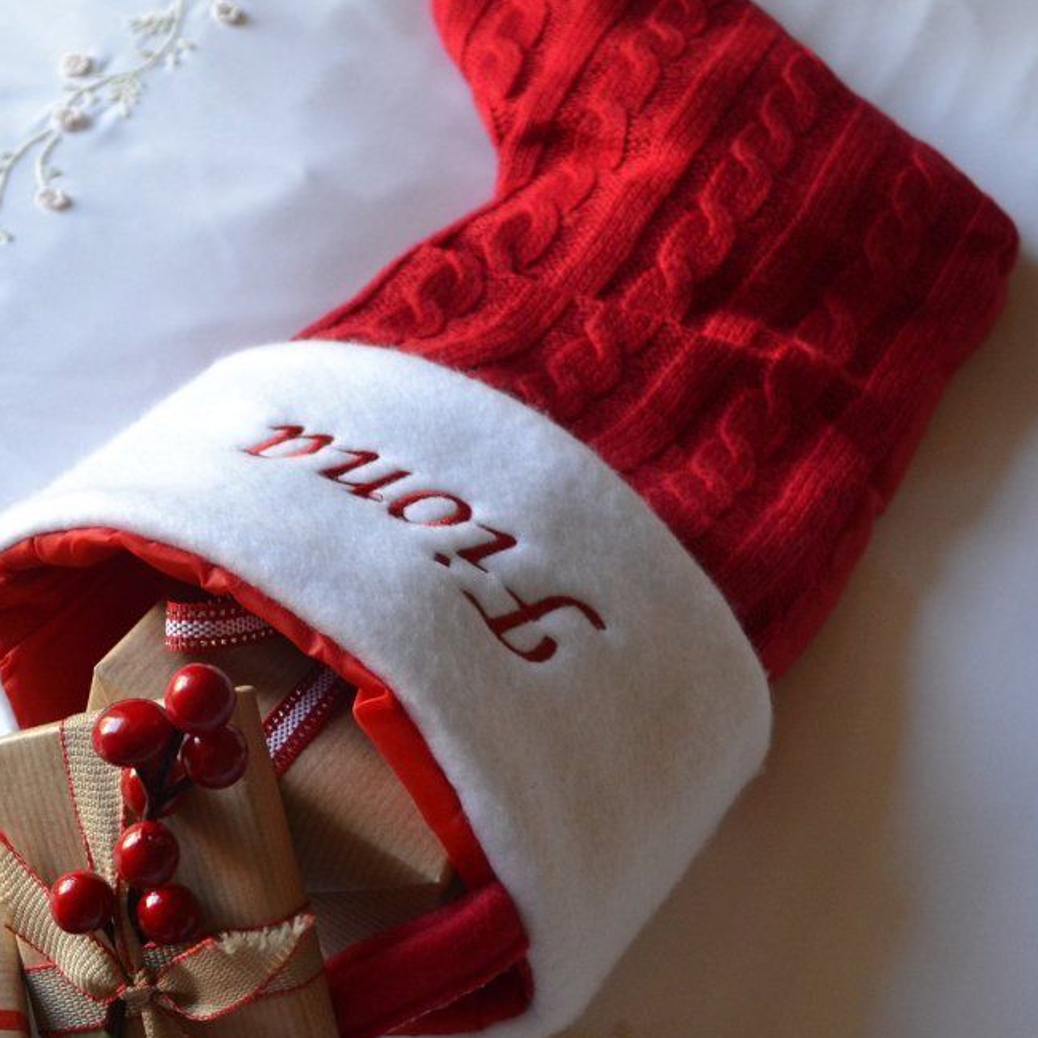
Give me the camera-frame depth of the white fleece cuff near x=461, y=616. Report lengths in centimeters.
Approx. 60.7 cm.
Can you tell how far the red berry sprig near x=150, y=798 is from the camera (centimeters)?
Approx. 59.3 cm.
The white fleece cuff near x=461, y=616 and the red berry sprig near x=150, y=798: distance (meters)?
Approx. 0.082 m.
